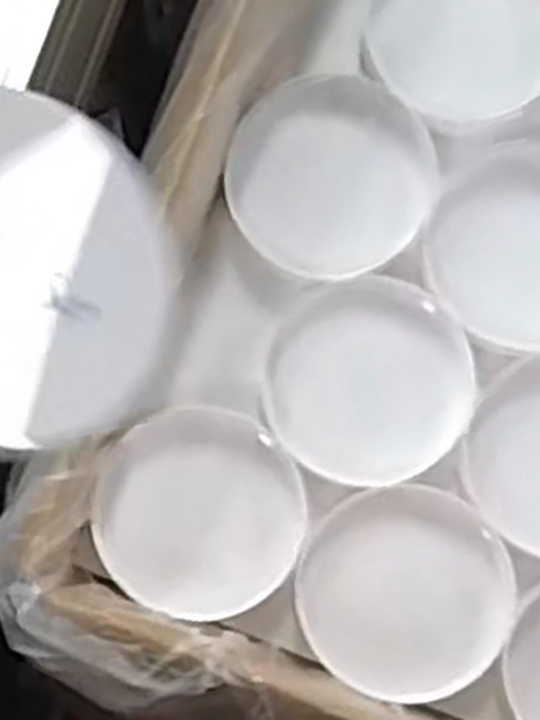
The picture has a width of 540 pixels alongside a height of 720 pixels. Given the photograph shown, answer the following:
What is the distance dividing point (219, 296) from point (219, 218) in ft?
0.099

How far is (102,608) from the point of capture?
37.4cm

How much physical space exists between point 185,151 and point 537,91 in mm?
145

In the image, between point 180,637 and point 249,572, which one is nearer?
point 180,637

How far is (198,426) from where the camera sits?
1.406ft

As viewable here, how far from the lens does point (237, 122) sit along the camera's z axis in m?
0.437

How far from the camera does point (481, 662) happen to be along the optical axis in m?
0.406

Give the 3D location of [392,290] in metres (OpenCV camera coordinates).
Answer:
(0.045, -0.025, 0.427)

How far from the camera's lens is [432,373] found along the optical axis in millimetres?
425

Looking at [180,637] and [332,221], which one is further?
[332,221]

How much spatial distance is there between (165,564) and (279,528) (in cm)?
4.5

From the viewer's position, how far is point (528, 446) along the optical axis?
1.403ft

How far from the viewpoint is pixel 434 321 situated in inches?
16.69

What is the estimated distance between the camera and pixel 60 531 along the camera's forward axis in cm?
38.1

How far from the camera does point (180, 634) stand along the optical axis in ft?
1.234

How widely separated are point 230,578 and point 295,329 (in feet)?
0.320

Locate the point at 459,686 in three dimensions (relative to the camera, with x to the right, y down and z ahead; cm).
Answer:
(6.9, 11.9, 40.6)

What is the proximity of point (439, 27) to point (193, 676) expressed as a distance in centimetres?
26.2

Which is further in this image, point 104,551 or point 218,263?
point 218,263

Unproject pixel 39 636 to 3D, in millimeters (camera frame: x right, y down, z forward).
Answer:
(-78, 93, 371)

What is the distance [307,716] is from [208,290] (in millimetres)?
169
